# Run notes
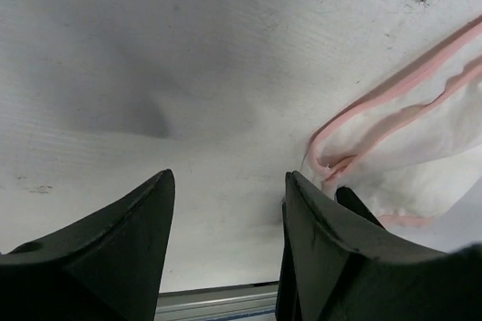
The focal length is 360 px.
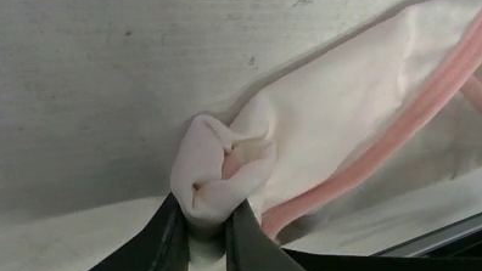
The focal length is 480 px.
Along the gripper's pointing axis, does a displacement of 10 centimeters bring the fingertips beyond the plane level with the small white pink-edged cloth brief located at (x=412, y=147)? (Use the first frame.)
Yep.
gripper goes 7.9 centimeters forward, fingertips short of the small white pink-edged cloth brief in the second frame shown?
Nope.
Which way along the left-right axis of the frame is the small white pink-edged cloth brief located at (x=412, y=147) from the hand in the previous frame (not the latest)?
Right.
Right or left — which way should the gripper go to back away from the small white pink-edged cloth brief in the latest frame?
Left.
